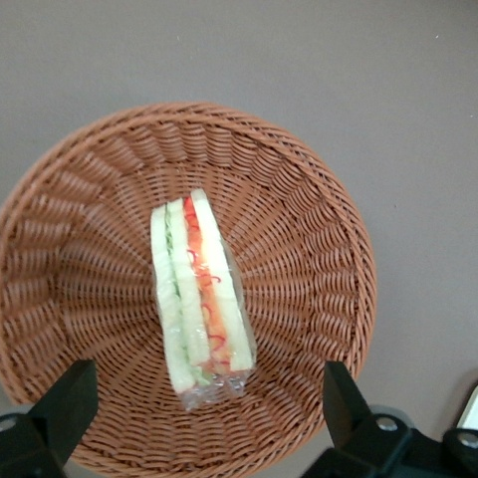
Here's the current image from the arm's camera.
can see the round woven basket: Y.
